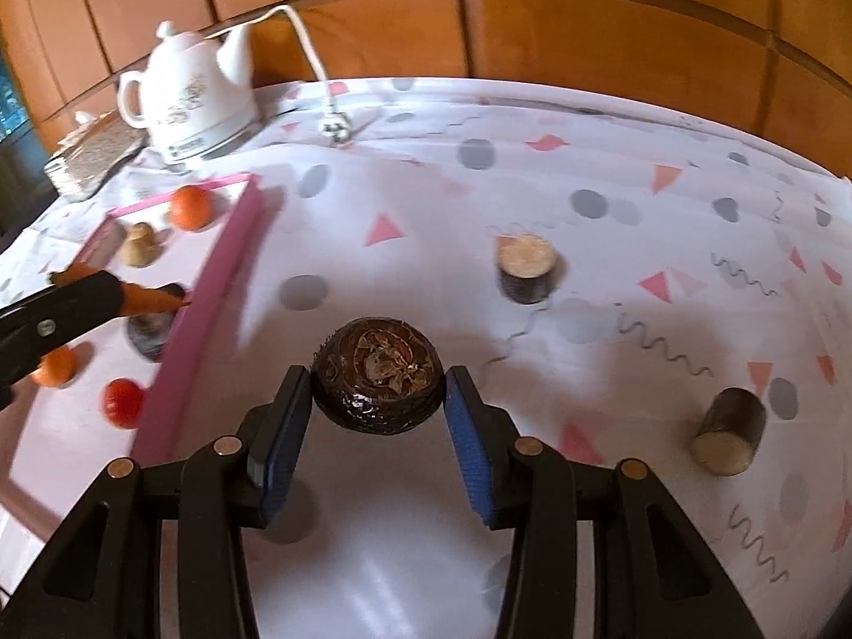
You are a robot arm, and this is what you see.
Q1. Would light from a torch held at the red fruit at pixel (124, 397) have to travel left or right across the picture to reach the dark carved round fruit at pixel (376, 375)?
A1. Right.

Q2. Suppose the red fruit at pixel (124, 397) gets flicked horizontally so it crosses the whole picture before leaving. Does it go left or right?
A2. Right.

